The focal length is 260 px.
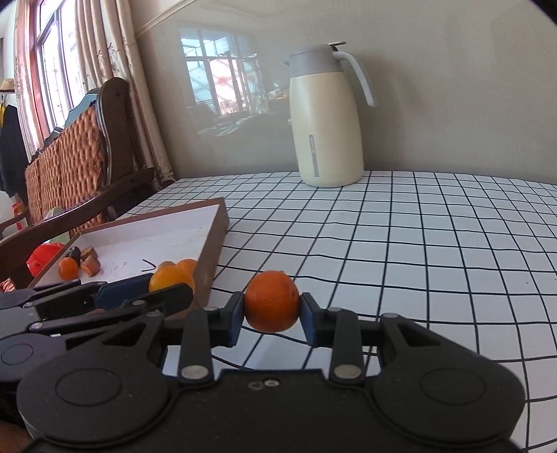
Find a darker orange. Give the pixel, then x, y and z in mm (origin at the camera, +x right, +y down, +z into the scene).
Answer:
(272,301), at (0, 31, 122)

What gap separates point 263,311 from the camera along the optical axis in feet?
0.40

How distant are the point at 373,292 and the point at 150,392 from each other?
223 mm

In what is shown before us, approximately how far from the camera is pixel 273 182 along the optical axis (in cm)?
55.4

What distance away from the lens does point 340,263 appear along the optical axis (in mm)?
279

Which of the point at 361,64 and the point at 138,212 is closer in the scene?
the point at 361,64

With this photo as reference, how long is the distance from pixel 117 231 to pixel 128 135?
1.419 ft

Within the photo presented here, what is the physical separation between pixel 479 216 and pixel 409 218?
118 mm

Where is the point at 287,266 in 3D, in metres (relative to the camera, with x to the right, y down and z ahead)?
(0.017, 0.034, 0.294)

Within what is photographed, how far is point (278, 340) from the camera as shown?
0.21m

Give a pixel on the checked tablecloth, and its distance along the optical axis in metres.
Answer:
(400, 244), 0.284 metres

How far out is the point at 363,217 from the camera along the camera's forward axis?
0.35 metres

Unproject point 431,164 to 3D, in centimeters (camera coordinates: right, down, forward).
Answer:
(34.1, -15.4, 46.9)

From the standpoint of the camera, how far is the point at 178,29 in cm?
52.8

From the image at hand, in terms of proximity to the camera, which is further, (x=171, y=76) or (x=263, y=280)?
(x=171, y=76)

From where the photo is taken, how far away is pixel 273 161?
2.097 feet

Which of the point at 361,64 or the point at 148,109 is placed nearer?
the point at 361,64

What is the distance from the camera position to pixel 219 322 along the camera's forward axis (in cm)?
9.5

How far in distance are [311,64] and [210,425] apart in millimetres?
471
